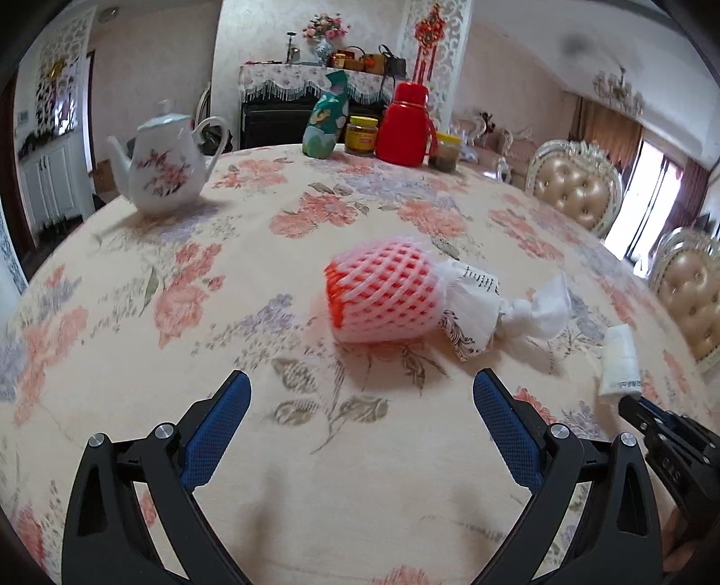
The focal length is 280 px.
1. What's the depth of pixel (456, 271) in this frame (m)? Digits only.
0.209
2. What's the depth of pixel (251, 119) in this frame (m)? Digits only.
1.651
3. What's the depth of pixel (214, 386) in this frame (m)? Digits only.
0.158
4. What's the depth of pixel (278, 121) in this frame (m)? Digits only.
1.739
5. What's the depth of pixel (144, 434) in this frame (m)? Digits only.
0.116
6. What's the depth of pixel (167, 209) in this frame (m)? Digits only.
0.301
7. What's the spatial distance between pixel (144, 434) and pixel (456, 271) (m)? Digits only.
0.253
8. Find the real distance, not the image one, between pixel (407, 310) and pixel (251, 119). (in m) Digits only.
2.181
